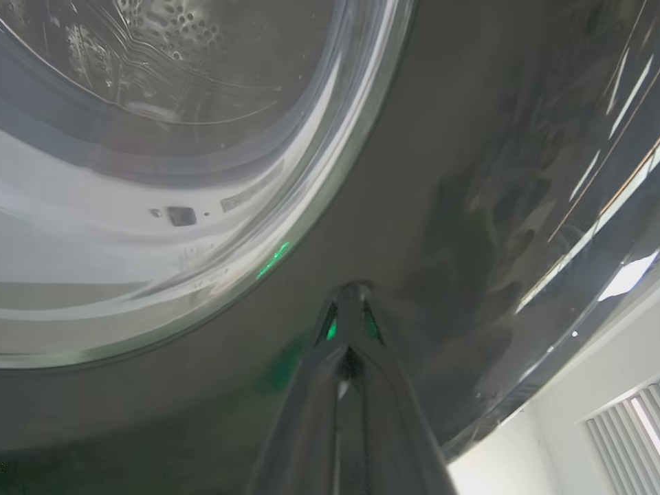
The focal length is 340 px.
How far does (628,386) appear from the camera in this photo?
1.84 m

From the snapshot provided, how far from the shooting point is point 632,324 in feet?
6.14

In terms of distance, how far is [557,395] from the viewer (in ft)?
7.76

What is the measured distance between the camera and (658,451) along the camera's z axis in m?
1.62

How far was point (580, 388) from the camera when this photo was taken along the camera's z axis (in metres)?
2.18

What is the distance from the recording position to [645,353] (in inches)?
69.97

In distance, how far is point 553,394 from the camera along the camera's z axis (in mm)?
2372

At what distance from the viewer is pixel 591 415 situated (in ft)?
6.74
